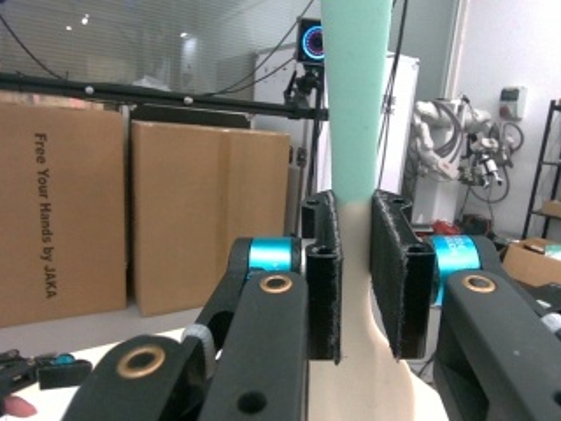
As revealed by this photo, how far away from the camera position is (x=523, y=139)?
2923 millimetres

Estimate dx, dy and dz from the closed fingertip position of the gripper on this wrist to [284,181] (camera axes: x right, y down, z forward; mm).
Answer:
(9, -166, 1976)

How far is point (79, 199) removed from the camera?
5.647 ft

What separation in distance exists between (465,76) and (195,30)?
2.399 m

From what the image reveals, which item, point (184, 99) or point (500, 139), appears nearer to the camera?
point (184, 99)

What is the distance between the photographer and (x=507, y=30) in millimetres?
3017

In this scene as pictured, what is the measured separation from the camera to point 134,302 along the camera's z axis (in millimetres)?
2005

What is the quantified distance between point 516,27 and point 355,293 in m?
3.765

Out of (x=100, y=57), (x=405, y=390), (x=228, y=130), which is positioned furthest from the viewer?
(x=100, y=57)

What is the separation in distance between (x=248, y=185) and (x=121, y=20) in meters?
1.333

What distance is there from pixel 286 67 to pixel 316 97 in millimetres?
1311

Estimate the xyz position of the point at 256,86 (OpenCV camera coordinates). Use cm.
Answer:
(-16.0, -86.0, 266.7)

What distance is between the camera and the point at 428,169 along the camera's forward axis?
2.777 metres

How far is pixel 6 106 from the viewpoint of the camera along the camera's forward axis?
1544 millimetres

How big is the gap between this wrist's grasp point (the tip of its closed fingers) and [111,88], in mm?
1078

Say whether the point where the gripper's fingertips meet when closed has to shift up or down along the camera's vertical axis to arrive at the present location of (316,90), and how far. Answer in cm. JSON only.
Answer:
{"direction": "up", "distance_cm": 40.9}

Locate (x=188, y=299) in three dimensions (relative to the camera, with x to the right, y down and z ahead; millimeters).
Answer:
(-463, 450, 1977)

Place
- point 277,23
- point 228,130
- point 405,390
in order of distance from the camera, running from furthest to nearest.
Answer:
point 277,23 → point 228,130 → point 405,390

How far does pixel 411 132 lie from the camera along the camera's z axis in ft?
8.724

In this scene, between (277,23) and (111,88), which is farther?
(277,23)

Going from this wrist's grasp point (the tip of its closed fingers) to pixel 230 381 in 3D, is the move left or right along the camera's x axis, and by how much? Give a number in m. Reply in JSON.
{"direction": "left", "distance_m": 0.025}

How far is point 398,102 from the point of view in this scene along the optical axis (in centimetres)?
231.2

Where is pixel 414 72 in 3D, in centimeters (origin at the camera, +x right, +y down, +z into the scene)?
(84.1, -86.4, 231.4)

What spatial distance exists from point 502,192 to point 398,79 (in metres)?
1.537

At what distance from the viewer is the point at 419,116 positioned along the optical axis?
105.95 inches

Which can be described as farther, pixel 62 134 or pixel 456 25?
pixel 456 25

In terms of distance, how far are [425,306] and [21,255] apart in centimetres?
196.6
